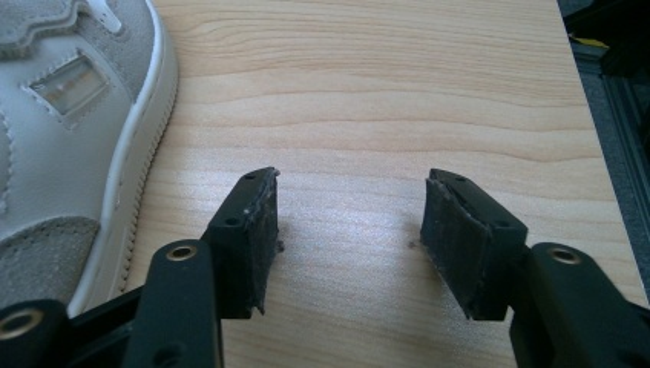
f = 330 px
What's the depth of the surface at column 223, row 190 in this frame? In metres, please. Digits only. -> 0.116
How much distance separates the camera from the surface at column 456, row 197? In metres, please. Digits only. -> 0.079
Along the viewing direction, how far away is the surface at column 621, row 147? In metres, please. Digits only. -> 0.922
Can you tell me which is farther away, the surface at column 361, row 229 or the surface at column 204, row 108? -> surface at column 204, row 108
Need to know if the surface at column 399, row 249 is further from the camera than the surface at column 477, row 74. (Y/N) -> N.
